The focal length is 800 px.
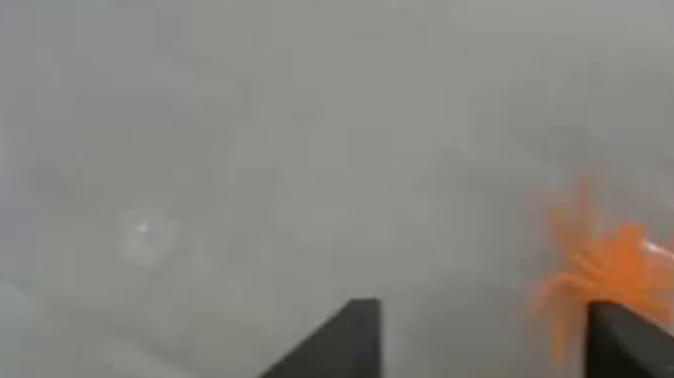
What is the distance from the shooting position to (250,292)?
0.148 meters

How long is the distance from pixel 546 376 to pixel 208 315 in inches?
2.41

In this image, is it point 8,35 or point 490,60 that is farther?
point 8,35

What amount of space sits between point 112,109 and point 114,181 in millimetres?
14

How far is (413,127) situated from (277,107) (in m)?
0.026

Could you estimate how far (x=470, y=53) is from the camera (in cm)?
14.8

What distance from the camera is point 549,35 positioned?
0.478 feet

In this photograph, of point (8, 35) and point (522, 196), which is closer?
point (522, 196)

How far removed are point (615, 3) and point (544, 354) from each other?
65mm

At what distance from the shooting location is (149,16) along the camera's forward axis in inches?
6.40

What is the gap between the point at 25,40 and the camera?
167 millimetres

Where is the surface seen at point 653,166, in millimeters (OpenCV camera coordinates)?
(56, -4, 137)

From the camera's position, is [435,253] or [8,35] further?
[8,35]

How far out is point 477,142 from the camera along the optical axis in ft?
0.475

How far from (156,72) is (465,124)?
60mm

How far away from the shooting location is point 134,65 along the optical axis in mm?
161

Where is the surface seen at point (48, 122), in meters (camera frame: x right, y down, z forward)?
(-0.055, -0.013, 0.163)

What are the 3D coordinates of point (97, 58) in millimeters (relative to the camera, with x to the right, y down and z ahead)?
(-46, -25, 163)

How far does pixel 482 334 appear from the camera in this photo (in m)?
0.138

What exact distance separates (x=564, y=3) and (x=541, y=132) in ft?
0.081

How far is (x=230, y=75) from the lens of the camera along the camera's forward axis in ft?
0.514
